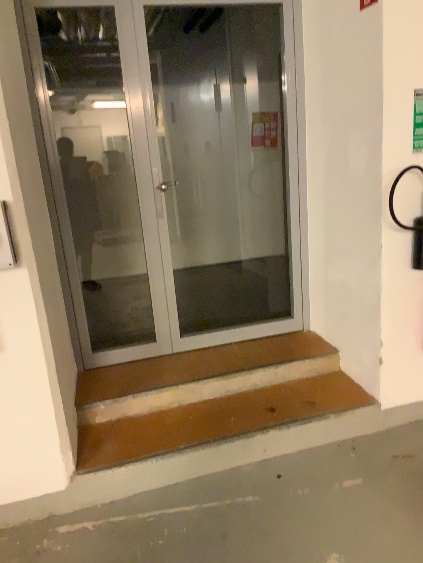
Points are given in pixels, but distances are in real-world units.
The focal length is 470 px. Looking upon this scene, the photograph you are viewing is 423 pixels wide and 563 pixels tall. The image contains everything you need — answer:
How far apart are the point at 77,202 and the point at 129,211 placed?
538 mm

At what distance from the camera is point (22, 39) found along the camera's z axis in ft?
6.82

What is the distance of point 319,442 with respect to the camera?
2.41m

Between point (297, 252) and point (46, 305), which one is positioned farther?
point (297, 252)

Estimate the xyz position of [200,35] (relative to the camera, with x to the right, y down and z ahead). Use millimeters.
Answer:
(-99, -2376, 4625)

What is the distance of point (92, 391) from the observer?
8.55ft

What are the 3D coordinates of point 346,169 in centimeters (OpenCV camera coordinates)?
(71, -56, 245)

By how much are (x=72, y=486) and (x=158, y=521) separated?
1.40 feet

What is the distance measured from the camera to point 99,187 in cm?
473

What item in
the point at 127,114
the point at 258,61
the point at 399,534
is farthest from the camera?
the point at 258,61

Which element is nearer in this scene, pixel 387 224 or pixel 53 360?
pixel 53 360

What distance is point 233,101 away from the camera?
4.86 m

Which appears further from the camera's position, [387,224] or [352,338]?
[352,338]

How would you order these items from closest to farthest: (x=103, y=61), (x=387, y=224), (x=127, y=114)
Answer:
(x=387, y=224) → (x=127, y=114) → (x=103, y=61)

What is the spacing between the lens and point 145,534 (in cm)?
193

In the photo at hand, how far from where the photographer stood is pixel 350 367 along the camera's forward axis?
2.72 m

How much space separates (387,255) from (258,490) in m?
1.26

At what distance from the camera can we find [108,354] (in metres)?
2.88

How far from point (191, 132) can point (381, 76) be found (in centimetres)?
296

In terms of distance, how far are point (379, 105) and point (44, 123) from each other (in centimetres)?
166

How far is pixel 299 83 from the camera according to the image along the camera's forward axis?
8.87ft

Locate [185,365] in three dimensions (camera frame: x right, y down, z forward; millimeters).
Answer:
(-147, 519, 2705)

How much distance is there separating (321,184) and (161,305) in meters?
1.20
